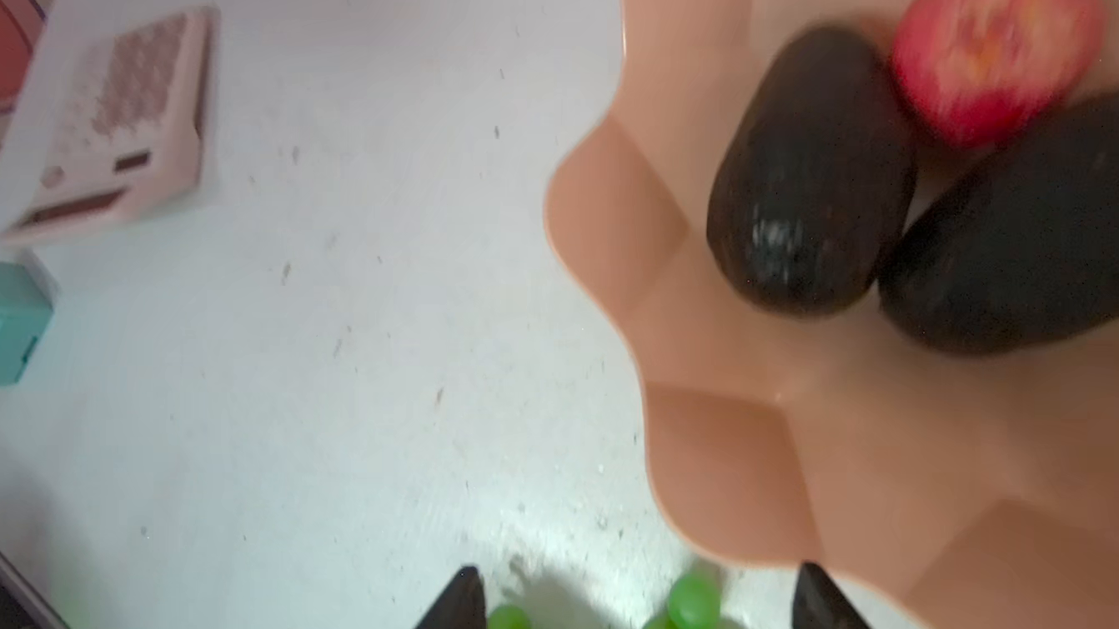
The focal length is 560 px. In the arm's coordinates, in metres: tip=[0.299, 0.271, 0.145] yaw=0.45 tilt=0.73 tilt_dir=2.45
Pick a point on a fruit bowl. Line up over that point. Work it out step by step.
Fruit bowl: at (725, 471)
Where the gripper would land: (706, 514)
Error right in the image ≈ 0.003 m
Error up in the image ≈ 0.009 m
Image right, in the arm's axes = (cos(yaw), sin(yaw)) = (cos(0.45), sin(0.45)) = (0.900, 0.435)
Image up, in the arm's axes = (-sin(yaw), cos(yaw)) = (-0.435, 0.900)
Move = error right × image right + error up × image up = 0.003 × (0.900, 0.435) + 0.009 × (-0.435, 0.900) = (-0.001, 0.009) m
Target = tip + move = (0.299, 0.271) + (-0.001, 0.009) = (0.298, 0.280) m
Distance to move = √((-0.001)² + 0.009²) = 0.009 m
Lined up before the move (within 0.02 m)? 0.009 < 0.02, so yes
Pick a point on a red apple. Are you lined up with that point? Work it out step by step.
Red apple: at (995, 38)
Where the gripper would land: (706, 514)
Error right in the image ≈ 0.084 m
Error up in the image ≈ 0.123 m
Image right, in the arm's axes = (cos(yaw), sin(yaw)) = (cos(0.45), sin(0.45)) = (0.900, 0.435)
Image up, in the arm's axes = (-sin(yaw), cos(yaw)) = (-0.435, 0.900)
Move = error right × image right + error up × image up = 0.084 × (0.900, 0.435) + 0.123 × (-0.435, 0.900) = (0.022, 0.147) m
Target = tip + move = (0.299, 0.271) + (0.022, 0.147) = (0.321, 0.418) m
Distance to move = √(0.022² + 0.147²) = 0.149 m
Lined up (within 0.02 m)? 0.149 ≥ 0.02, so no
